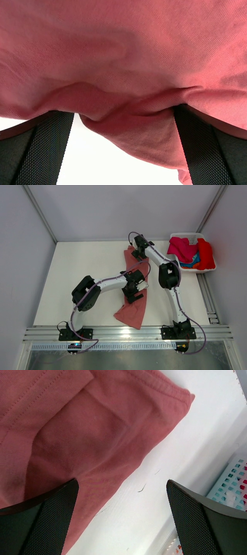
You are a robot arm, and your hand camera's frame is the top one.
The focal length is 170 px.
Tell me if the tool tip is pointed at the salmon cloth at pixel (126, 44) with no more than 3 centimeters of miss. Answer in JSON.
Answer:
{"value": false}
